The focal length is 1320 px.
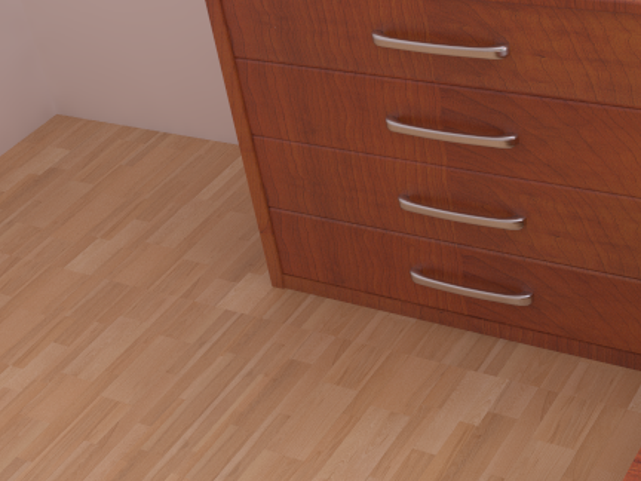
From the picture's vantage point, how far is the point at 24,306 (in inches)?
96.4

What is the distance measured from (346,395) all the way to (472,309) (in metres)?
0.25

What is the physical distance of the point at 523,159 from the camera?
1912mm

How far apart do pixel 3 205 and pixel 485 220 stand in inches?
47.7

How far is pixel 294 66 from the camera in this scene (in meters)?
2.05

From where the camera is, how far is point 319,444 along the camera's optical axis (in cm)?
200

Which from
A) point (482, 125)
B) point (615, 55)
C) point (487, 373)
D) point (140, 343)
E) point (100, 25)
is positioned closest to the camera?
point (615, 55)

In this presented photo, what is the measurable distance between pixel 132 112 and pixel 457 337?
111 centimetres

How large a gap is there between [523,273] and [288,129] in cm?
44

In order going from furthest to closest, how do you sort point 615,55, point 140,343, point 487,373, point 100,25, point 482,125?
point 100,25, point 140,343, point 487,373, point 482,125, point 615,55

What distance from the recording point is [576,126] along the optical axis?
183 centimetres

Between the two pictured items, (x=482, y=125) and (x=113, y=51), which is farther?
(x=113, y=51)

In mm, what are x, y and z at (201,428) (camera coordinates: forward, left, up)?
(2081, 189, -297)

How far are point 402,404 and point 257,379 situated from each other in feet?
0.85

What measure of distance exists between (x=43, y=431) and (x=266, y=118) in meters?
0.62

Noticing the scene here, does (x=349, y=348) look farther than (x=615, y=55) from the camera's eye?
Yes

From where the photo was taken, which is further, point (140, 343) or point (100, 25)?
point (100, 25)

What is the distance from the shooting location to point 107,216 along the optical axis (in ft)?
8.76

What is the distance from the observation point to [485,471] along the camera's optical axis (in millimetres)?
1897

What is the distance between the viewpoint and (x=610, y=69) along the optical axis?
175cm

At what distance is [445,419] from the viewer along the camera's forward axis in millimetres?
2002

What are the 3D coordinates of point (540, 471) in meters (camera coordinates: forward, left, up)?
(1.88, -0.31, -0.33)

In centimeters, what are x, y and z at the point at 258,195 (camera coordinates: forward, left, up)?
(225, 11, 8)
